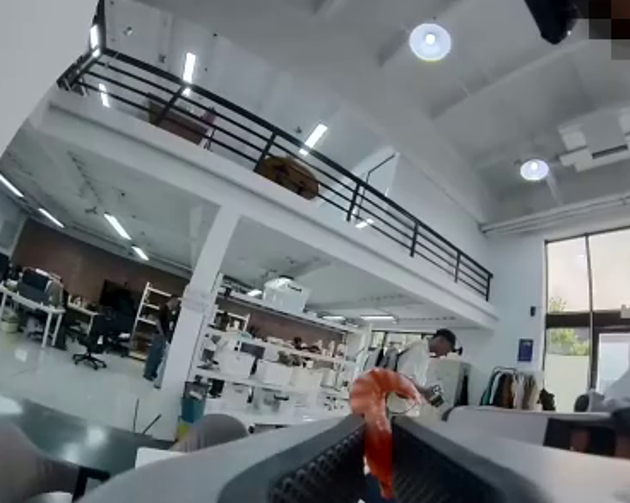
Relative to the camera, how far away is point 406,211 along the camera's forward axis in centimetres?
412.0

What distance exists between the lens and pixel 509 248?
199.56 inches

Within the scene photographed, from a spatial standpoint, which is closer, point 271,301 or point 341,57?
point 271,301

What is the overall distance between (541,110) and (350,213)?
13.394 feet

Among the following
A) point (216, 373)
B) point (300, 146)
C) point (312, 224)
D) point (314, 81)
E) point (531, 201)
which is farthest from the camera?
point (531, 201)

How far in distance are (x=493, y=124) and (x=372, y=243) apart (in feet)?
12.036

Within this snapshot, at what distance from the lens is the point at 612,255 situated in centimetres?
306.4

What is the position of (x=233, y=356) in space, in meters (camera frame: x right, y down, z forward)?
(-0.870, 1.050, 2.559)

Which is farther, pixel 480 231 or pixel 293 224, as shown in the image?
pixel 480 231

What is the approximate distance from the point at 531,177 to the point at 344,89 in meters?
3.771

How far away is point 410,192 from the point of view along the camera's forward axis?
463.6 cm

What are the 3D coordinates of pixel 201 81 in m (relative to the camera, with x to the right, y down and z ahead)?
(-2.564, -3.661, 5.226)

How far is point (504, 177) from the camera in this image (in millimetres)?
5006

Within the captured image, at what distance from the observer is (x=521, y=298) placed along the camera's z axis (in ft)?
14.066

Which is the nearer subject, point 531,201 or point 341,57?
point 341,57

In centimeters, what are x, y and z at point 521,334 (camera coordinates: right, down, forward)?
(409.8, 160.0, 393.1)

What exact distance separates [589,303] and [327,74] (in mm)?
6469

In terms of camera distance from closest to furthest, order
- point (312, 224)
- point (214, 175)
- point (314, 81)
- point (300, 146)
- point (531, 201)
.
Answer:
point (214, 175) → point (312, 224) → point (300, 146) → point (314, 81) → point (531, 201)

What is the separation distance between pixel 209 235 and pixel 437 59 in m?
3.493

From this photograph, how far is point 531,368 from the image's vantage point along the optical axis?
3.427 meters

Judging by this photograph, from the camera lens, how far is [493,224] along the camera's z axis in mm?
5206

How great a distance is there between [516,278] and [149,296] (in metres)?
9.267

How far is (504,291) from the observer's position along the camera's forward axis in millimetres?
4684
